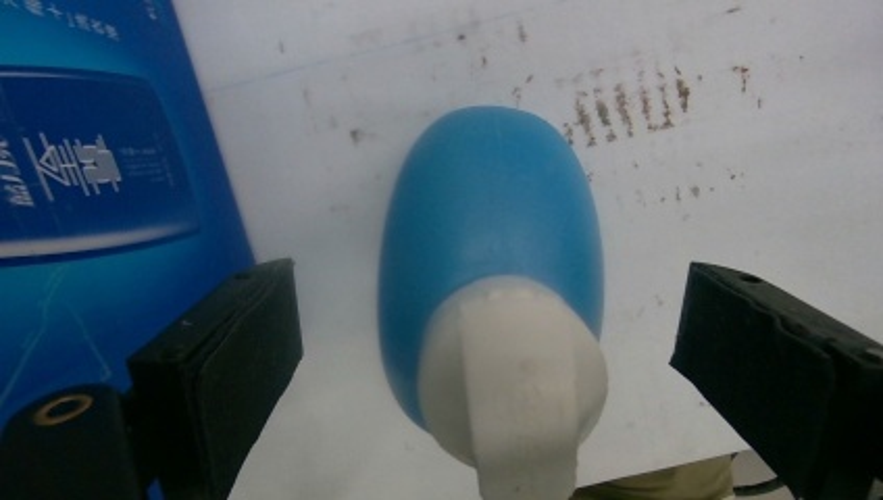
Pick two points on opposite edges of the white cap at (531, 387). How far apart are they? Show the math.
Physical size ≈ 3.1 cm
Edge pixels: (419, 387), (604, 387)
Apparent size = 604 - 419 = 185 px
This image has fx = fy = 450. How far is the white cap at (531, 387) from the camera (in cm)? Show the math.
Distance from the camera = focal length * physical size / apparent size = 450 * 3.1 / 185 = 7.5 cm
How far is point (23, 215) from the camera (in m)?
0.121
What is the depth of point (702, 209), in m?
0.264
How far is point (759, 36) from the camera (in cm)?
24.1
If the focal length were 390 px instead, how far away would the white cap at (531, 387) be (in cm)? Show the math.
Distance from the camera = focal length * physical size / apparent size = 390 * 3.1 / 185 = 6.5 cm
